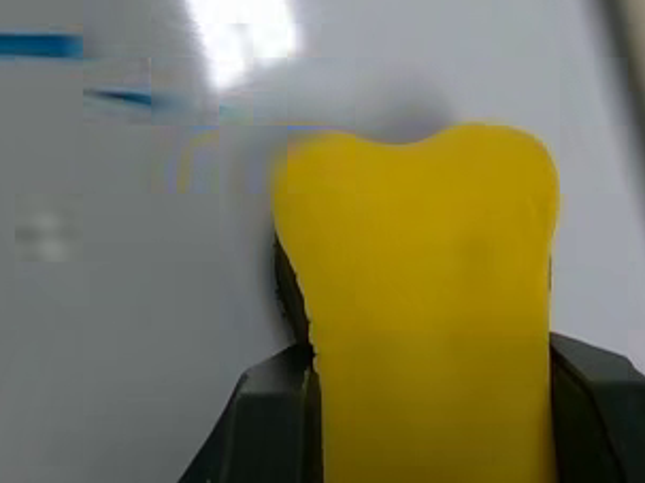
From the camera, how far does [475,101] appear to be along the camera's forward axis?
0.373 feet

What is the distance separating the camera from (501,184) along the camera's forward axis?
9.2 centimetres

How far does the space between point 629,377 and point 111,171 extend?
0.07m

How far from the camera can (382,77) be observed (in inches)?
4.39

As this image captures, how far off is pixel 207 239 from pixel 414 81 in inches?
1.35

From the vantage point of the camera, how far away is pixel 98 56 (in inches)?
4.18

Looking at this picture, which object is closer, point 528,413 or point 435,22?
point 528,413

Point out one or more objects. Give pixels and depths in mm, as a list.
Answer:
- eraser [433,426]: 82 mm

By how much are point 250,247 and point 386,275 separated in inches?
0.99

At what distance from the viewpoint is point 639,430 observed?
73 mm

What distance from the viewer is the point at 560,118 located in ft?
0.41

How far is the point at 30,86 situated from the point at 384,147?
0.04 m

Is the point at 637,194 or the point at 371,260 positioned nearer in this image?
the point at 371,260

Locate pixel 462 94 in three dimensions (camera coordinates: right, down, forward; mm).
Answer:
(19, -20, 113)

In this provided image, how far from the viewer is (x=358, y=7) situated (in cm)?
11.1

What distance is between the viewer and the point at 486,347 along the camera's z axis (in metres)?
0.09

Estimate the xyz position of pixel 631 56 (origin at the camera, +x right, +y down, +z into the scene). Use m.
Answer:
(0.047, -0.028, 0.127)
